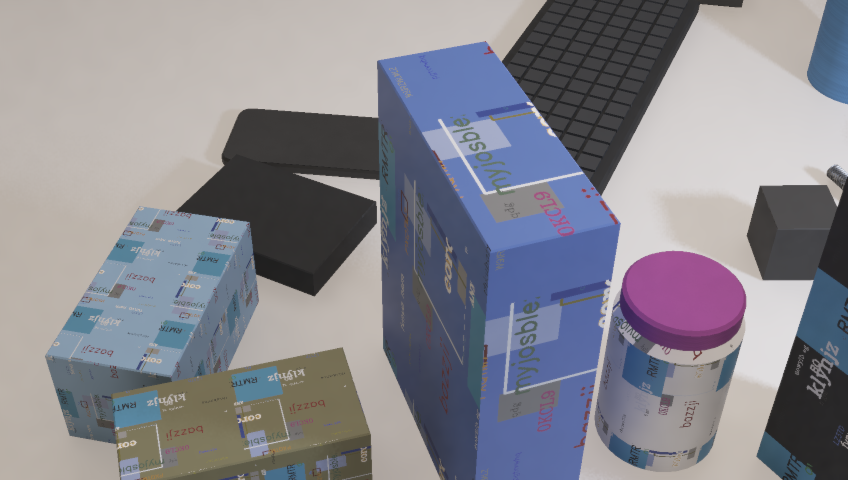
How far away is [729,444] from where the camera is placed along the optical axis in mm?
667

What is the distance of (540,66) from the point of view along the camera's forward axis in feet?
3.10

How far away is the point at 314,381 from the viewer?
602mm

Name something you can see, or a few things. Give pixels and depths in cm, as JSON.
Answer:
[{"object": "box", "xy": [154, 314], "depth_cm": 64.5}, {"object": "cube", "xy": [790, 230], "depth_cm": 74.4}]

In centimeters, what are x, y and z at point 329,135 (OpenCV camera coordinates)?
(-7.4, -8.2, 88.3)

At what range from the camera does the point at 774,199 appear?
767mm

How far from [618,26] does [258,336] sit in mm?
461

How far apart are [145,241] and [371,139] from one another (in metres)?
0.24

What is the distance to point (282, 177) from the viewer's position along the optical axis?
82.1cm

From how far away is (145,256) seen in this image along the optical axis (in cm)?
68.2

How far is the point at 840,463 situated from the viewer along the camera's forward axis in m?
0.60

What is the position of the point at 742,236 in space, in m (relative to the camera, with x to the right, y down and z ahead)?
(0.229, -0.003, 0.809)

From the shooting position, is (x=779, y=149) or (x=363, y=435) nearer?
(x=363, y=435)

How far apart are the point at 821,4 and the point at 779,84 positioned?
0.16 m

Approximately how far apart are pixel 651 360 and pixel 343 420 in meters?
0.16

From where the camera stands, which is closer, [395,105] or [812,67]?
[395,105]

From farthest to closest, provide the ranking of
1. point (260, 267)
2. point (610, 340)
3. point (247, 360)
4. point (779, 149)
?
point (779, 149)
point (260, 267)
point (247, 360)
point (610, 340)

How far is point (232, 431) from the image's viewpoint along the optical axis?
0.58 metres
